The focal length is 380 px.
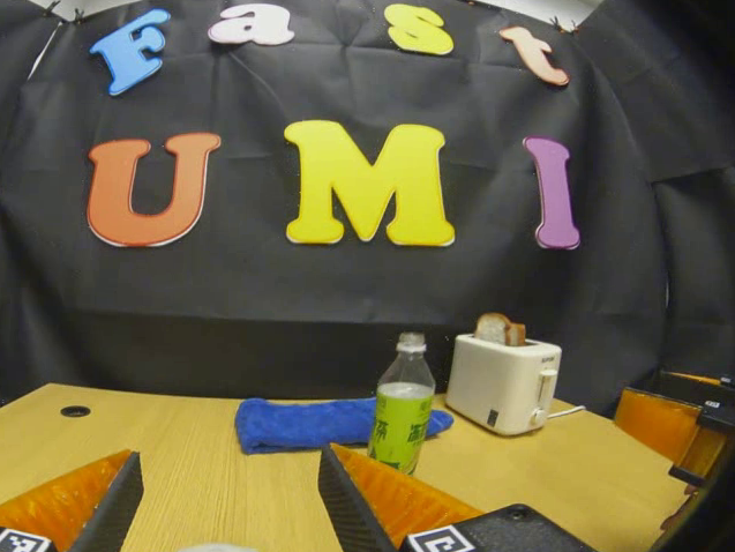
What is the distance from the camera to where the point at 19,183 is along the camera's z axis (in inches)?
21.39

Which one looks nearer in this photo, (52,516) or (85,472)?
(52,516)

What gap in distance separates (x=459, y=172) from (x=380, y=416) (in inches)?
23.93

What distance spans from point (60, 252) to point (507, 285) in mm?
962

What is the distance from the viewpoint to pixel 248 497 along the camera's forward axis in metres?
0.319

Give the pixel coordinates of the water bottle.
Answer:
(403, 418)

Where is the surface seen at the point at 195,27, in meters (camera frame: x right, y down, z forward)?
(-0.370, -0.805, 0.727)

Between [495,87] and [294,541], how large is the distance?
1.101m

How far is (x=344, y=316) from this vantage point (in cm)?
68.8

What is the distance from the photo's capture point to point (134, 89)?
68.1cm

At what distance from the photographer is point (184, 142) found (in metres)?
0.685

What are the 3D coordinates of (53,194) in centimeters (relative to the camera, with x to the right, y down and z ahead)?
(-67.0, -23.4, 58.3)

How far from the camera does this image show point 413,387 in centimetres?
33.5

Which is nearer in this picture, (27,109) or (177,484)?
(177,484)

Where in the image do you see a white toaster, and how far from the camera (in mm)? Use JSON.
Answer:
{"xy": [503, 382], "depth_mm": 529}

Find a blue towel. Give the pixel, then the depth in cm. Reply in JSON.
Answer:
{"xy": [298, 422], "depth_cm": 51.5}

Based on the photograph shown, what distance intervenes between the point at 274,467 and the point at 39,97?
3.638 feet

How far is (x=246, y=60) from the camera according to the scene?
73.0cm

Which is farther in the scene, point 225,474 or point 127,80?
point 127,80

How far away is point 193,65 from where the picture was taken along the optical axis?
0.713 m
